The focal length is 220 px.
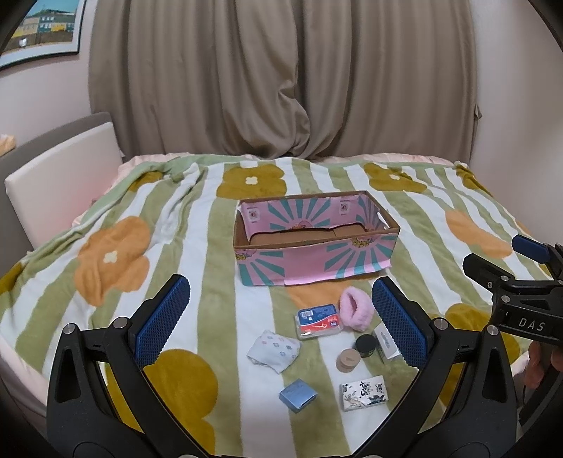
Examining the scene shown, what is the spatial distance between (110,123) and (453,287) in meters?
1.432

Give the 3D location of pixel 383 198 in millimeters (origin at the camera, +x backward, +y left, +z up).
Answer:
(-651, -329, 57)

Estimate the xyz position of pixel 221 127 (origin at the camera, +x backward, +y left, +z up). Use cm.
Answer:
(-97.6, 29.5, 43.2)

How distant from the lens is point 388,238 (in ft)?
1.247

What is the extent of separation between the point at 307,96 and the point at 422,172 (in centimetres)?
62.7

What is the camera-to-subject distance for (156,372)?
24.2cm

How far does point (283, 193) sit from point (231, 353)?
0.511 metres

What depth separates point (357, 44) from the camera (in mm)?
734

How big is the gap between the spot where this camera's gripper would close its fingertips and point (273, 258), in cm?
24.6

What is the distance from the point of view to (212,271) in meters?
0.441

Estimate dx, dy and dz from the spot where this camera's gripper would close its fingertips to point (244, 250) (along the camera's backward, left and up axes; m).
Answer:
(-0.230, 0.063, -0.023)

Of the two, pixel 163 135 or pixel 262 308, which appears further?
pixel 163 135

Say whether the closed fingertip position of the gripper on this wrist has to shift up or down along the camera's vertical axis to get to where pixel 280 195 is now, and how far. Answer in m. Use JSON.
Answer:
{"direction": "up", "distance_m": 0.102}

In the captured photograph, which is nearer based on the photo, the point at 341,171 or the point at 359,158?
the point at 341,171

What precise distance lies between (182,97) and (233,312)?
0.963 metres

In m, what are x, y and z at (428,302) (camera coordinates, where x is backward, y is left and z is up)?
(-0.352, -0.306, -0.180)

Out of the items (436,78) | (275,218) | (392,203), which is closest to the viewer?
(275,218)

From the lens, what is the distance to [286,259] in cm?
37.6

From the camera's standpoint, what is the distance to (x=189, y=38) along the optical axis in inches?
26.73

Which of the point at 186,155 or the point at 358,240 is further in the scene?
the point at 186,155

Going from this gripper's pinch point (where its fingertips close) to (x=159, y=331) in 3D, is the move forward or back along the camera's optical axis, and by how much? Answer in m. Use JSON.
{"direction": "back", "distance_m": 0.059}

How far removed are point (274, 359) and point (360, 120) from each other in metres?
1.065

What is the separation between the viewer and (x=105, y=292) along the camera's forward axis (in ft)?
1.167

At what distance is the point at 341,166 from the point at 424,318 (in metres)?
0.872

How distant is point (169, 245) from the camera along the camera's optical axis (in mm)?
511

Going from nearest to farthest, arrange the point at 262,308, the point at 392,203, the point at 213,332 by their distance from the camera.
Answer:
1. the point at 213,332
2. the point at 262,308
3. the point at 392,203

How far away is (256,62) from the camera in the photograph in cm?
75.0
